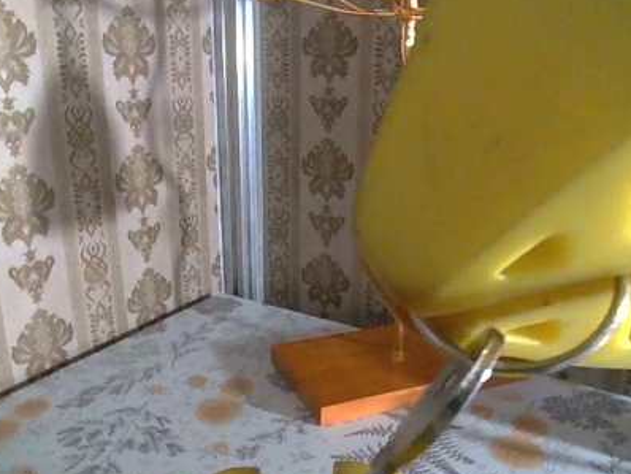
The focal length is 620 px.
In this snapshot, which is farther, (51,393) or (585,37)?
(51,393)

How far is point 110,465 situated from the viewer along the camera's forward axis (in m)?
0.438

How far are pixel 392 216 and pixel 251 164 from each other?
0.711 meters

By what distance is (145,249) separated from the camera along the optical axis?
0.673 metres

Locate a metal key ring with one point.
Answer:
(566, 347)

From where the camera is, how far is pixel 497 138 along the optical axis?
53 millimetres

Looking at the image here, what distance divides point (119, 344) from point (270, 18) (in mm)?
400

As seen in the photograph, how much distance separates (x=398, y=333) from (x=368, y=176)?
0.542 m

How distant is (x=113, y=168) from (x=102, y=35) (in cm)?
12.7

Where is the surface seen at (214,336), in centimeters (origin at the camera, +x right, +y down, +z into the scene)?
(-10.8, 10.7, 65.1)

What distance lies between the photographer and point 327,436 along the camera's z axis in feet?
1.577

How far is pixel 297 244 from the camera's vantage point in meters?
0.769

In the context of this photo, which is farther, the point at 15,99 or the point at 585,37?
the point at 15,99

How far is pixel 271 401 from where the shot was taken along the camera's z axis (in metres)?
0.529

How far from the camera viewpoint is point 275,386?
1.814 feet

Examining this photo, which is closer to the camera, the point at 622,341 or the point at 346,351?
the point at 622,341

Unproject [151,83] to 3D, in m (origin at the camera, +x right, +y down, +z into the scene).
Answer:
(-0.173, -0.161, 0.649)

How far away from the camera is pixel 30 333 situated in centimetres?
55.9
